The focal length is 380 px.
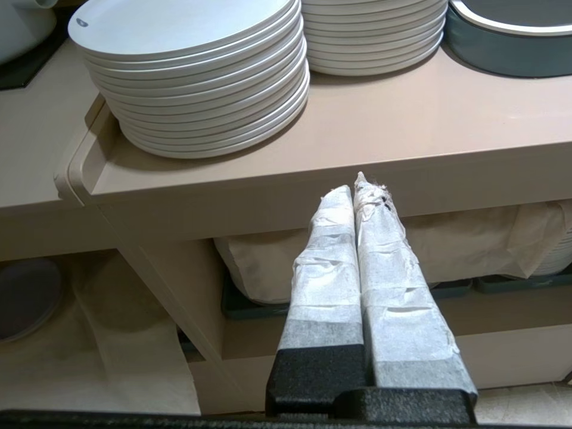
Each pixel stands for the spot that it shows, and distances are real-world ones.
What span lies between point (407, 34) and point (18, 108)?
559 mm

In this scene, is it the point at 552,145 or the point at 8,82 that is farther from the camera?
the point at 8,82

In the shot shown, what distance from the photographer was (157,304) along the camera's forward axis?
82.1 cm

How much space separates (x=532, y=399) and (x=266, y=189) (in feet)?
3.510

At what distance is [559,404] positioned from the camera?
3.198 ft

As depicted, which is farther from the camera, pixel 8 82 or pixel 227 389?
pixel 227 389

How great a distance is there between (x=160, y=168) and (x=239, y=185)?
96 millimetres

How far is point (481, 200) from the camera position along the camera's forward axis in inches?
17.54

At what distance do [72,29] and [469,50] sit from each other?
47.6cm

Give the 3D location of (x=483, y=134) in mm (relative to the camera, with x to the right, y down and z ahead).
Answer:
(219, -89, 400)

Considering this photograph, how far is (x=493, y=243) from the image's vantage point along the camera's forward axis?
663mm

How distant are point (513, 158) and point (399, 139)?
126mm

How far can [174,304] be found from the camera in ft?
2.070

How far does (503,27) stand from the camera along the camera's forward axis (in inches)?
17.36

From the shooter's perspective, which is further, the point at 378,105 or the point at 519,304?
the point at 519,304

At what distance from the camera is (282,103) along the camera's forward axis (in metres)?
0.430

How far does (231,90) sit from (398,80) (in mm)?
245

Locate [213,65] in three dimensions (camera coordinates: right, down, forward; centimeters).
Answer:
(-6.6, -13.8, 35.7)

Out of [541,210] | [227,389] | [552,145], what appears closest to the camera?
[552,145]

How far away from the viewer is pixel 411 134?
41.7 cm

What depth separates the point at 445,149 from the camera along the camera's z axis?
39.1 cm

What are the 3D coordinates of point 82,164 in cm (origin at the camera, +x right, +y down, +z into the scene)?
(-21.9, -5.4, 43.1)

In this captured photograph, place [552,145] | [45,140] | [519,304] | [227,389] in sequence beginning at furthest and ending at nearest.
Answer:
1. [227,389]
2. [519,304]
3. [45,140]
4. [552,145]
